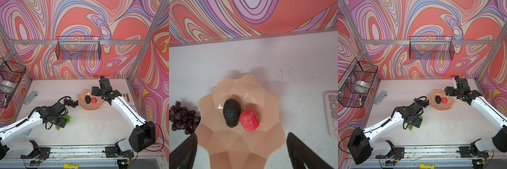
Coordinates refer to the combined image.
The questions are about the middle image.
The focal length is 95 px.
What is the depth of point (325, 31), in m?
0.398
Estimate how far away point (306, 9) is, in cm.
35.3
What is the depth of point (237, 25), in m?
0.435
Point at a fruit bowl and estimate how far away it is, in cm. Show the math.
Position in the image: (265, 99)
Edges: (200, 121), (280, 121)
Apparent size = 280 - 200 = 80 px
Real size ~ 23.9 cm
Depth = focal length * real size / apparent size = 95 * 23.9 / 80 = 28.4 cm
